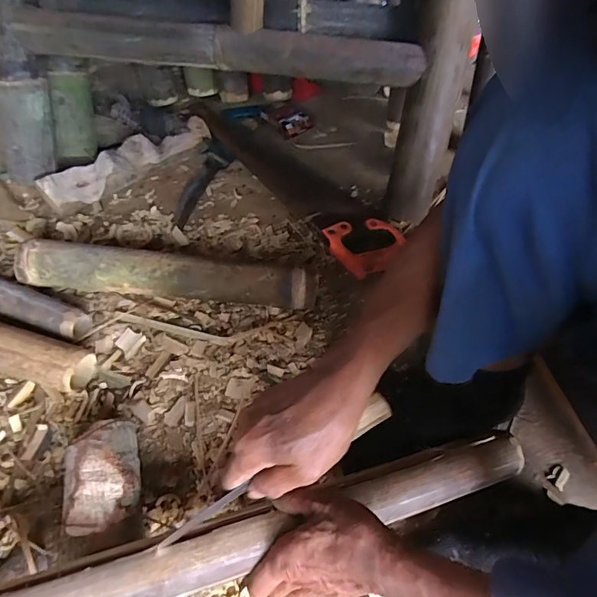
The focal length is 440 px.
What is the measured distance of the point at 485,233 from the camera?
25.6 cm

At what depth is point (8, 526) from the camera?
1.532 ft

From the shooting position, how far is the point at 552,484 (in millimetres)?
529

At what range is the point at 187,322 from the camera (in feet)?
2.04

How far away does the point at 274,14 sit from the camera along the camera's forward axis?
26.50 inches

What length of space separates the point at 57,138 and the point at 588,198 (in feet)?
2.62

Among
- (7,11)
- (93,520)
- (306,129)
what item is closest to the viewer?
(93,520)

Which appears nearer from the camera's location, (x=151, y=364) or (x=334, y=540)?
(x=334, y=540)

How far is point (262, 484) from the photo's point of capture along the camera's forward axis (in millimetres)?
354

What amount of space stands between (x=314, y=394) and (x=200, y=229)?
46.0cm

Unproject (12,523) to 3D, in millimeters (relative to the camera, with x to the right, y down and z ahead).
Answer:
(-303, 238, 464)

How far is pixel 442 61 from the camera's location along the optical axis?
62.4 centimetres

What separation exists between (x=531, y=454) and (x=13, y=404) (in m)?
0.65

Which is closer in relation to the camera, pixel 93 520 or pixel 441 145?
pixel 93 520

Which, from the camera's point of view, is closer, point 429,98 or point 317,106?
point 429,98

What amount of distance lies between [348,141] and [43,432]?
72.5 cm

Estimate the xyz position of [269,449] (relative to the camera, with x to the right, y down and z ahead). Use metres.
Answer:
(-0.022, 0.115, 0.333)

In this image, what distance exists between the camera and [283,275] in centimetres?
60.8

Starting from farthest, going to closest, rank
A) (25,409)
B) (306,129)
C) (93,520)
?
1. (306,129)
2. (25,409)
3. (93,520)

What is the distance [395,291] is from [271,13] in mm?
533

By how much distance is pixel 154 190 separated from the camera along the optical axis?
2.499 ft

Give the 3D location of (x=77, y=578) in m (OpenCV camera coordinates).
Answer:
(-0.185, 0.235, 0.367)

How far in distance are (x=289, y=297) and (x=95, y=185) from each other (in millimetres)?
396
